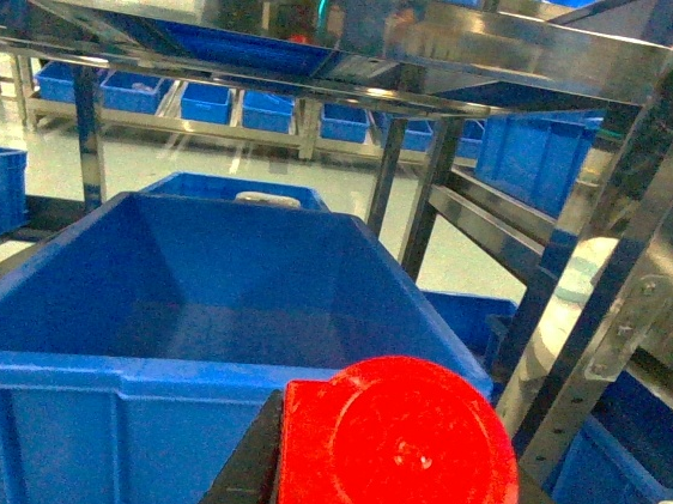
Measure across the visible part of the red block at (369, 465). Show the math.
Actual size: about 3.1 cm
Edge pixels: (282, 465), (515, 465)
Size in pixels = 515 - 282 = 233 px
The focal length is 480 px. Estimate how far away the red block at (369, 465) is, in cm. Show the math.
Depth = focal length * actual size / size in pixels = 480 * 3.1 / 233 = 6.4 cm
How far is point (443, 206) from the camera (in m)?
1.011
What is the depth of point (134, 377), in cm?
27.1
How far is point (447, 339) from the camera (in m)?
0.379
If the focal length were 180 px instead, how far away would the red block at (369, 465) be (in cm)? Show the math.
Depth = focal length * actual size / size in pixels = 180 * 3.1 / 233 = 2.4 cm
